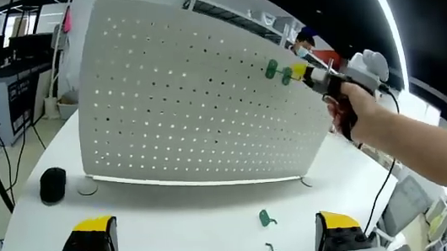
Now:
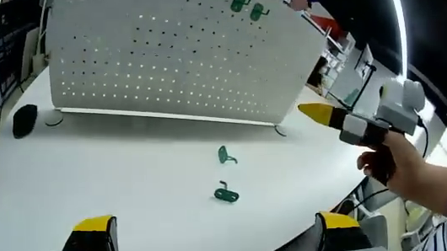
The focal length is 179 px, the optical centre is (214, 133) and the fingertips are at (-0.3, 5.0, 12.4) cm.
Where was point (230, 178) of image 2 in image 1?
[274, 239]
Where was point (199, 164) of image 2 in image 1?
[241, 230]
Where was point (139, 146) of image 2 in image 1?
[182, 219]
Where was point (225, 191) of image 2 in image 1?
out of view
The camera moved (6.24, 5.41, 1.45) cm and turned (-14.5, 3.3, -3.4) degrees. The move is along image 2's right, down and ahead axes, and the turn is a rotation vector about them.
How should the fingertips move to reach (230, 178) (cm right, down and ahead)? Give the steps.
Same point in image 1: (274, 239)
Lens distortion: too large to triangulate
Estimated depth ≈ 36.0 cm
Right of the camera ≈ 3.3 cm
Down from the camera ≈ 9.4 cm
Offset = (right, down, depth) − fingertips = (3.3, 9.4, 36.0) − (-0.3, 5.0, 12.4) = (3.6, 4.4, 23.6) cm
Between the fingers? no
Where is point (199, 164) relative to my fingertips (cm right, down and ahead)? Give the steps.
Same point in image 1: (241, 230)
Lens distortion: too large to triangulate
Estimated depth ≈ 36.1 cm
Right of the camera ≈ -3.1 cm
Down from the camera ≈ 6.4 cm
Offset = (right, down, depth) − fingertips = (-3.1, 6.4, 36.1) − (-0.3, 5.0, 12.4) = (-2.8, 1.4, 23.7) cm
Between the fingers? no
